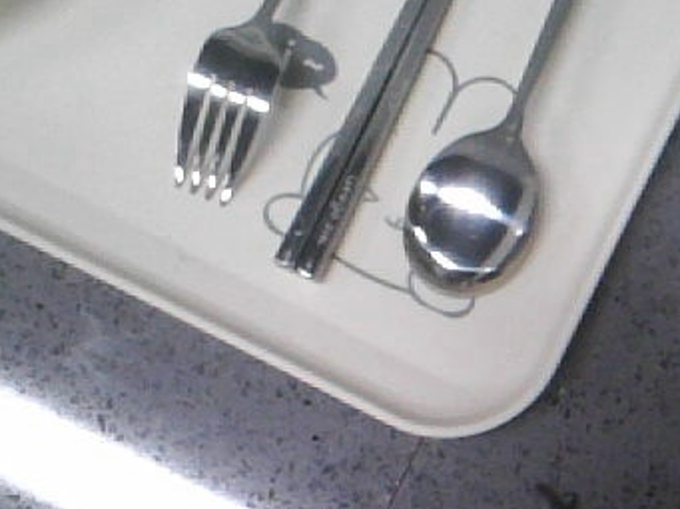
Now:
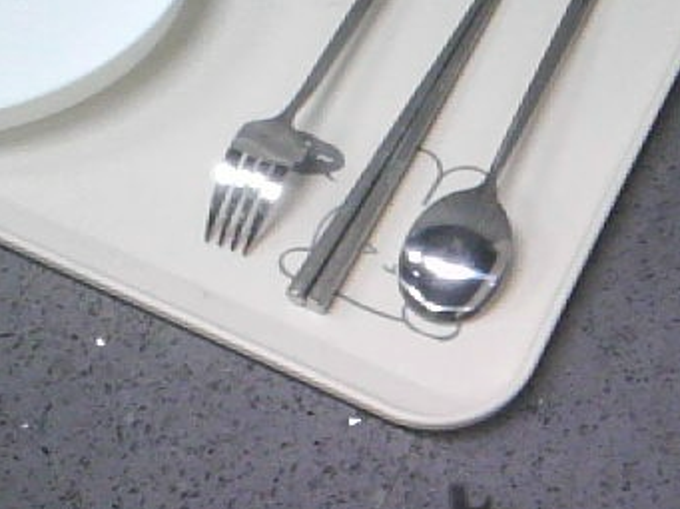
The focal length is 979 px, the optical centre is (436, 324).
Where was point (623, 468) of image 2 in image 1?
[648, 470]
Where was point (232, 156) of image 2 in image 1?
[200, 78]
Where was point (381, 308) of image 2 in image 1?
[384, 275]
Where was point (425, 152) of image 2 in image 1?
[436, 55]
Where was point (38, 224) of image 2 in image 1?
out of view
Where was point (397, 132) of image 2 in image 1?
[401, 33]
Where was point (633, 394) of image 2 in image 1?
[667, 381]
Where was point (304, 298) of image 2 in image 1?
[295, 265]
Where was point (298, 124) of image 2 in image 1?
[278, 16]
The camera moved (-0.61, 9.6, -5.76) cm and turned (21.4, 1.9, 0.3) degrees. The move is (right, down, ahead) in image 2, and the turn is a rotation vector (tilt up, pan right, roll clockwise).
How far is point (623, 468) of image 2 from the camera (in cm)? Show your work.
In image 1: (648, 470)
Lens distortion: small
Corrected for the turn = (648, 470) rotated by (-21.4, -1.9, -0.3) degrees = (643, 883)
Shift in y = 883 − 468 = 415 px
Pixels from centre = 883 − 324 = 559 px
Depth = (focal length × move down − pixels from centre × move ahead) / shift = (979 × 9.6 − 559 × (-5.76)) / 415 = (9398.4 − (-3219.84)) / 415 = 12618.24 / 415 = 30.4 cm
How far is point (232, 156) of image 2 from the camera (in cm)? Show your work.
In image 1: (200, 78)
Lens distortion: small
Corrected for the turn = (200, 78) rotated by (-21.4, -1.9, -0.3) degrees = (170, 450)
Shift in y = 450 − 156 = 294 px
Pixels from centre = 450 − 324 = 126 px
Depth = (focal length × move down − pixels from centre × move ahead) / shift = (979 × 9.6 − 126 × (-5.76)) / 294 = (9398.4 − (-725.76)) / 294 = 10124.16 / 294 = 34.4 cm
